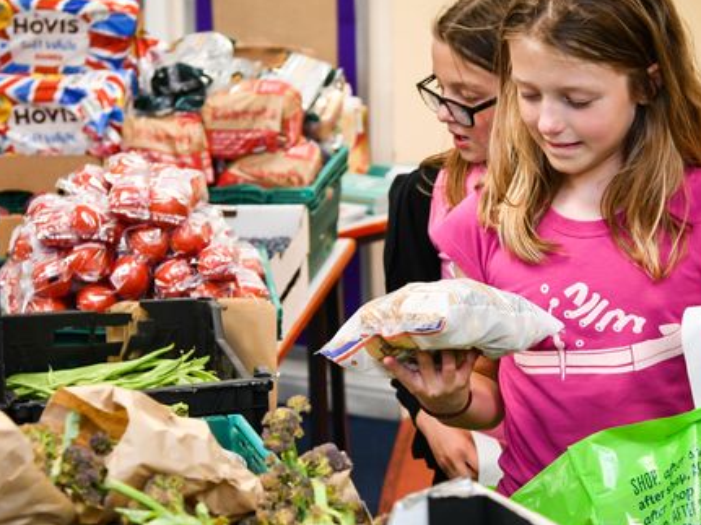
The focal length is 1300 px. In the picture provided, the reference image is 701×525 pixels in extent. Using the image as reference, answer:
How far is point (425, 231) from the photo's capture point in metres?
2.26

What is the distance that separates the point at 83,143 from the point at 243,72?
525 mm

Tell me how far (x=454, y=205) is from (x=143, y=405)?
96cm

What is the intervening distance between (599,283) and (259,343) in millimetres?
619

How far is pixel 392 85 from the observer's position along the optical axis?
4759 mm

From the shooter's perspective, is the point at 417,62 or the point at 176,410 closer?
the point at 176,410

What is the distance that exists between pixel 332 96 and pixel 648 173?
6.36ft

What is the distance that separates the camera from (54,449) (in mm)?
1204

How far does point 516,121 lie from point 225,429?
578mm

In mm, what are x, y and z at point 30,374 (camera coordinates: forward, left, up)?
(1997, 487, -171)

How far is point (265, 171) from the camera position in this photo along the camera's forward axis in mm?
3168

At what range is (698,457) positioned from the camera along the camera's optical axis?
4.65 ft

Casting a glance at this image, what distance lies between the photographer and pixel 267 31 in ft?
15.7

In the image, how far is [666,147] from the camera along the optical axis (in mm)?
1721

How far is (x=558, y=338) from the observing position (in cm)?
168

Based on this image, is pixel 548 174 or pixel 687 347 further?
pixel 548 174

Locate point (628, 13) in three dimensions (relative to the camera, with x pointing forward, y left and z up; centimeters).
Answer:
(165, -36, 32)

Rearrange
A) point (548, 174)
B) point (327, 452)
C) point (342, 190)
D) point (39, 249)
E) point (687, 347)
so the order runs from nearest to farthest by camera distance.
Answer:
point (327, 452), point (687, 347), point (548, 174), point (39, 249), point (342, 190)

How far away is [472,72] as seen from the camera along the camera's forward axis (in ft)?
6.69

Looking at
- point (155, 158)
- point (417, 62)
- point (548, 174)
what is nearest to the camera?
point (548, 174)

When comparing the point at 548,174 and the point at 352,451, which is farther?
the point at 352,451

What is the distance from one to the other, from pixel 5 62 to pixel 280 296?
0.99 meters

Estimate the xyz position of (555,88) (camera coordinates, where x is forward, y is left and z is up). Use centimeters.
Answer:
(161, -26, 22)
